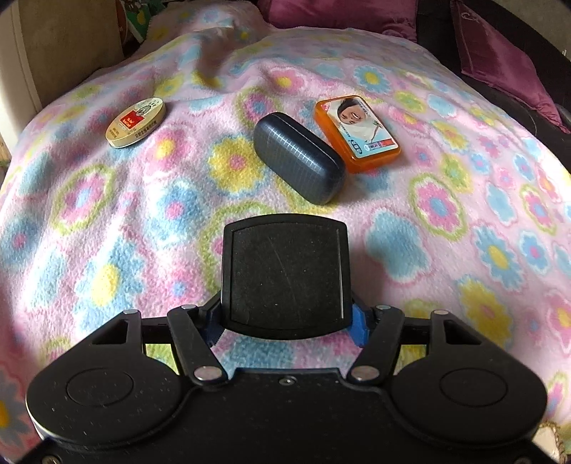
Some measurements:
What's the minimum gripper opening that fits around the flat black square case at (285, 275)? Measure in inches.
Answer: 2.4 in
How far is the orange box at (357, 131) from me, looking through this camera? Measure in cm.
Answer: 23.1 cm
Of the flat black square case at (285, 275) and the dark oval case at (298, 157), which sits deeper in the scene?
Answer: the dark oval case
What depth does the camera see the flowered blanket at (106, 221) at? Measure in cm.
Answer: 17.9 cm
